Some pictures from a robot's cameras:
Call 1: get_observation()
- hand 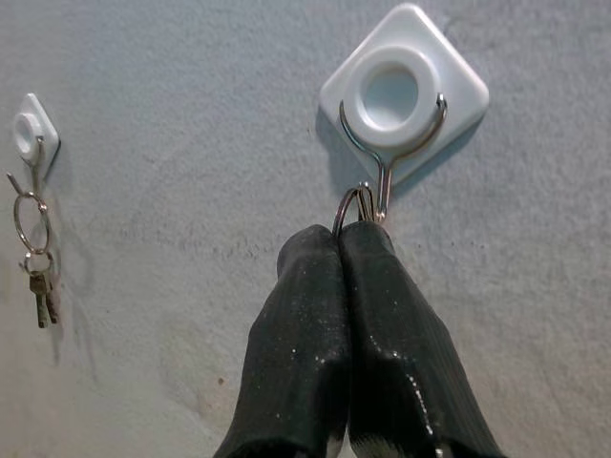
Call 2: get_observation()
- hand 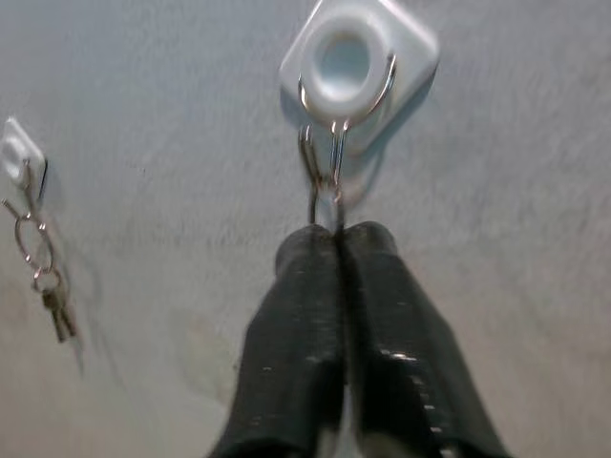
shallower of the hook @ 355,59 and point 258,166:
the hook @ 355,59
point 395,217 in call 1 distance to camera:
12.6 centimeters
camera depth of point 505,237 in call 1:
10.9 centimeters
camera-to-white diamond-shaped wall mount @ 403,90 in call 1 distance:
11.4 centimeters
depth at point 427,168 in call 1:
11.8 centimeters
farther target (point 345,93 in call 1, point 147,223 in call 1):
point 147,223 in call 1
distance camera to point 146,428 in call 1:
24.1 centimeters
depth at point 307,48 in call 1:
13.4 centimeters
